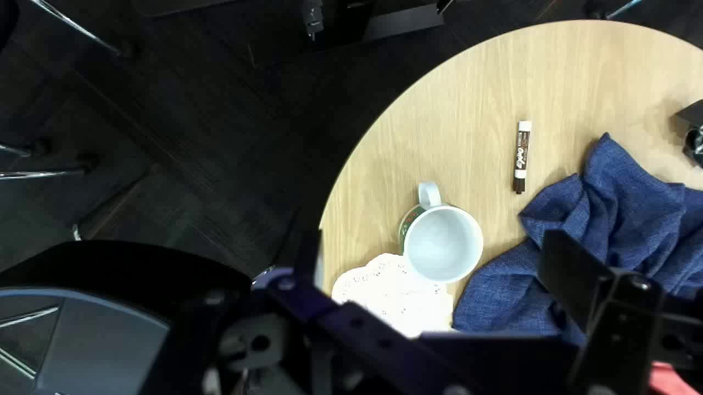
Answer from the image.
depth of the spot at pixel 532,36
Answer:
~63 cm
Measure the straight-line distance from the spot at pixel 135,48 to the spot at pixel 223,195.
Answer:
~54 cm
depth from camera for the spot at pixel 513,355
Answer:
~9 cm
Tell me the distance between the spot at pixel 532,36 and the spot at pixel 91,148.
Answer:
~134 cm
If you stretched a string from the spot at pixel 41,21 straight to the spot at pixel 257,26, how long would it be?
Answer:
~65 cm
